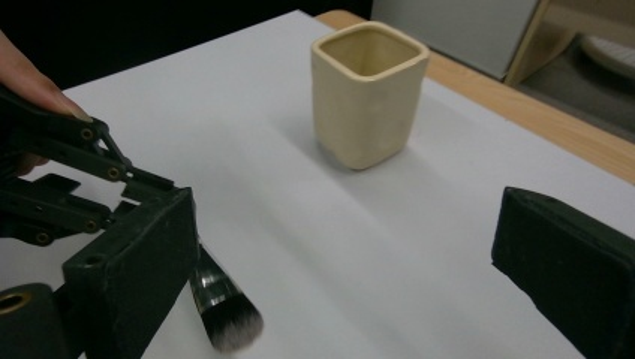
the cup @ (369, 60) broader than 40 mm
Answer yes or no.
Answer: Yes.
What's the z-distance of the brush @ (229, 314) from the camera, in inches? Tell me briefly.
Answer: The range from the camera to the brush @ (229, 314) is 8.7 in.
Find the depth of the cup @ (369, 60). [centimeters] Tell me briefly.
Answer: The cup @ (369, 60) sits 32.1 cm from the camera.
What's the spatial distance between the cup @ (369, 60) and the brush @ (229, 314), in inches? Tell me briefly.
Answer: The distance separating the cup @ (369, 60) and the brush @ (229, 314) is roughly 10.1 in.
